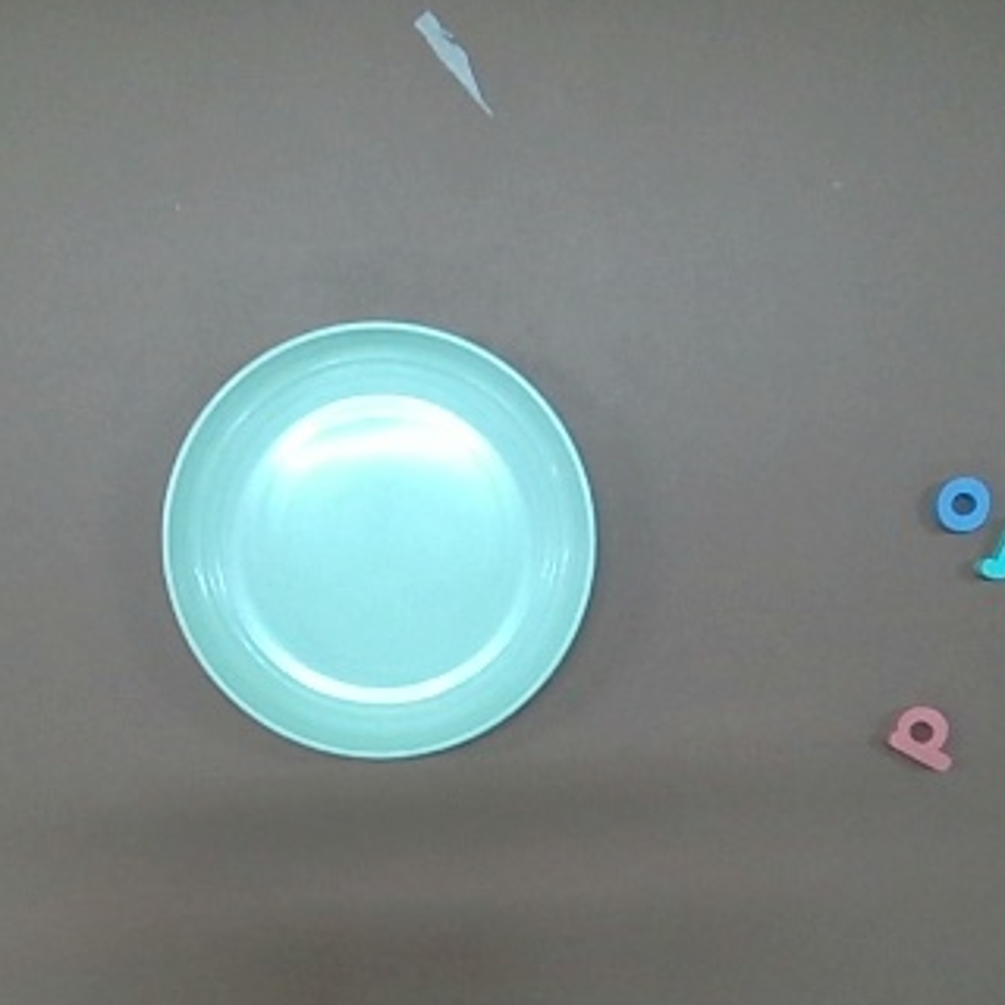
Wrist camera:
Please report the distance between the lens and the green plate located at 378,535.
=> 22.6 in.
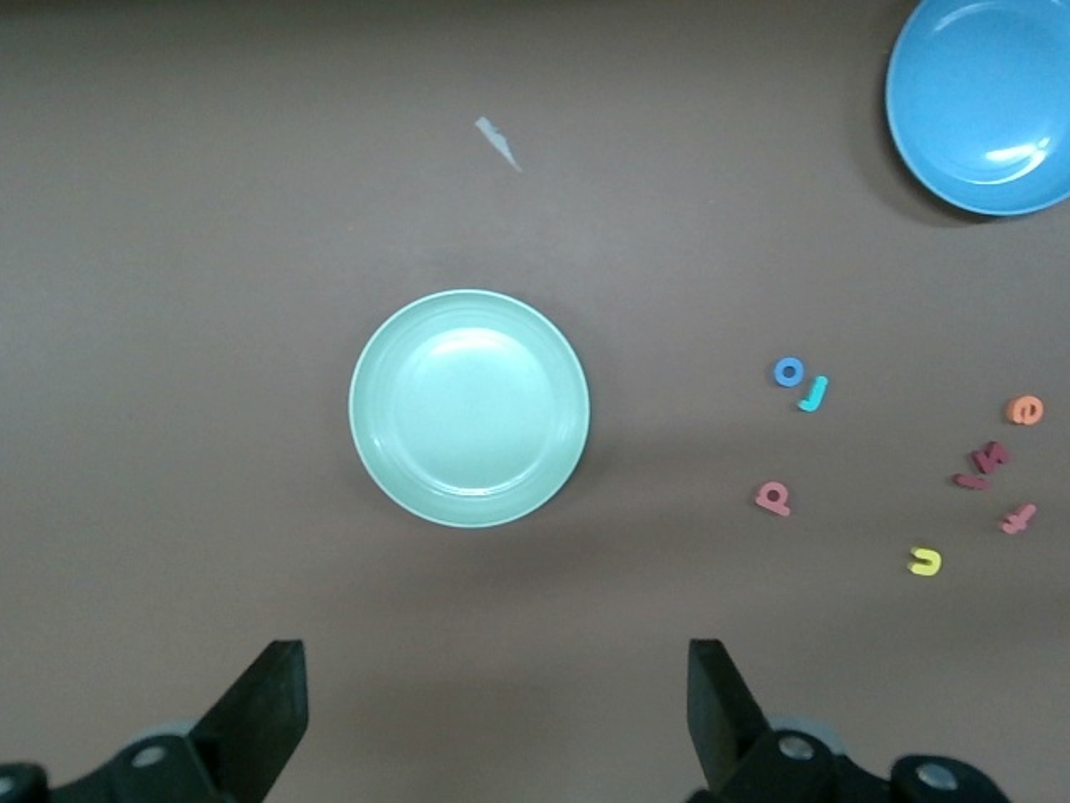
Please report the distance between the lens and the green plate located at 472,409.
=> 21.8 in.
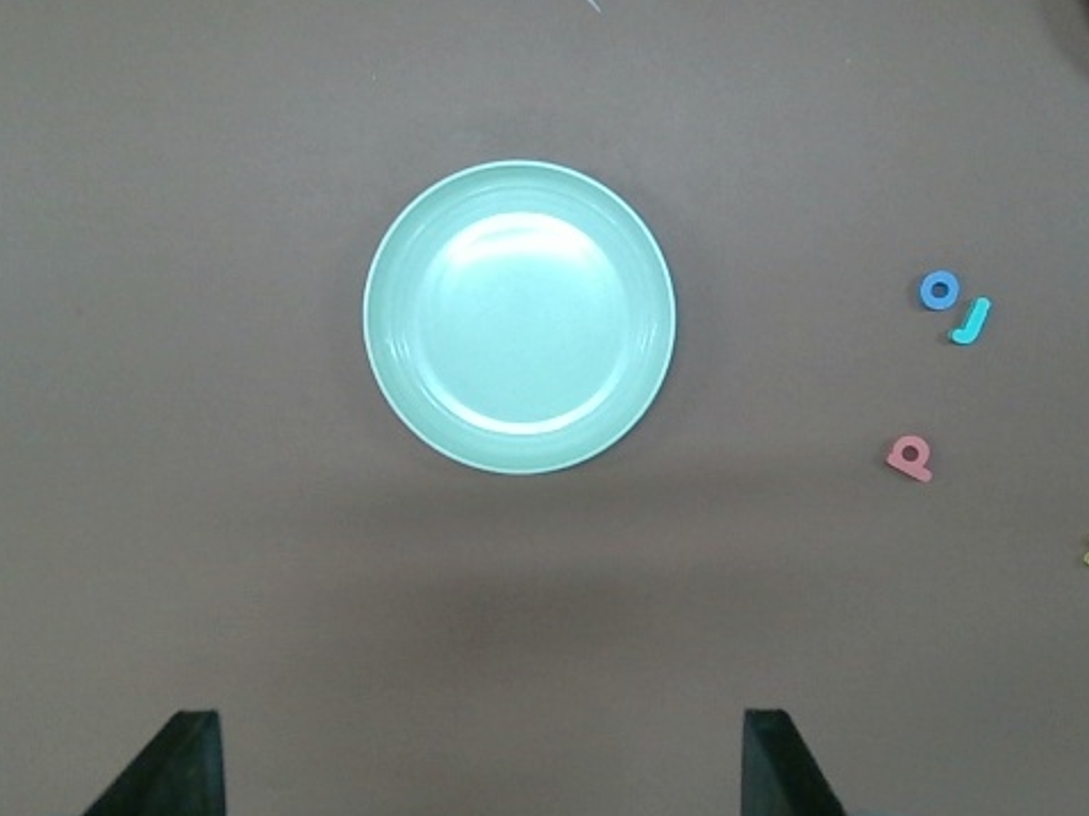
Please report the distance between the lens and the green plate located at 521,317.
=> 22.7 in.
